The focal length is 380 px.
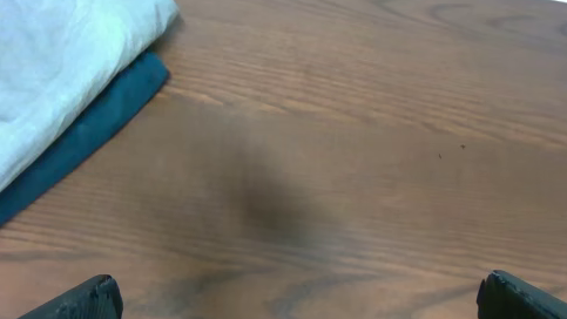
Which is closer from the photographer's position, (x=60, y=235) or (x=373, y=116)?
(x=60, y=235)

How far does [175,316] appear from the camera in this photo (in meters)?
0.313

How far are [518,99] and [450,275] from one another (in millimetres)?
297

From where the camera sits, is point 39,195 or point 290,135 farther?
point 290,135

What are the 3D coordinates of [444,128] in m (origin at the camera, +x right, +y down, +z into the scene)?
(0.199, -0.039, 0.462)

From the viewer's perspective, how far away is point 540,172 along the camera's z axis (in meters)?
0.444

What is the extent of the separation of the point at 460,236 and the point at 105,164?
36.4cm

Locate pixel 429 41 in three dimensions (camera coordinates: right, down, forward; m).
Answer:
(0.215, -0.174, 0.551)

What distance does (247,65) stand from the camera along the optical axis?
475 millimetres

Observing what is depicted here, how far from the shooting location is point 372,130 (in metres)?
0.445

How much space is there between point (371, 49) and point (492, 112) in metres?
0.181

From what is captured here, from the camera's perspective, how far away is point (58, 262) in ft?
1.063

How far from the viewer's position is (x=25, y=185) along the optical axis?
1.098 feet

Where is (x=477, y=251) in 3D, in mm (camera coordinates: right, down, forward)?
(197, 94, 378)

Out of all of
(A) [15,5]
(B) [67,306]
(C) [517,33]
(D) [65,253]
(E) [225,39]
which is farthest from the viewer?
(C) [517,33]

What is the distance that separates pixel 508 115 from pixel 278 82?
0.308 meters

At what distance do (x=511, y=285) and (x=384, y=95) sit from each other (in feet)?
1.377

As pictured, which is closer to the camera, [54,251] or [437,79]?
[54,251]

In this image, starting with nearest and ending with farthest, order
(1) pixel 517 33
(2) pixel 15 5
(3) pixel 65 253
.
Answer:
(3) pixel 65 253 → (2) pixel 15 5 → (1) pixel 517 33

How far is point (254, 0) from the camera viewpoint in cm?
54.6

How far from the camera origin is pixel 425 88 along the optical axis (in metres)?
0.496

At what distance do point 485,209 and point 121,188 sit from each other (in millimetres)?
377

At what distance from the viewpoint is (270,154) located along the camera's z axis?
0.409 meters
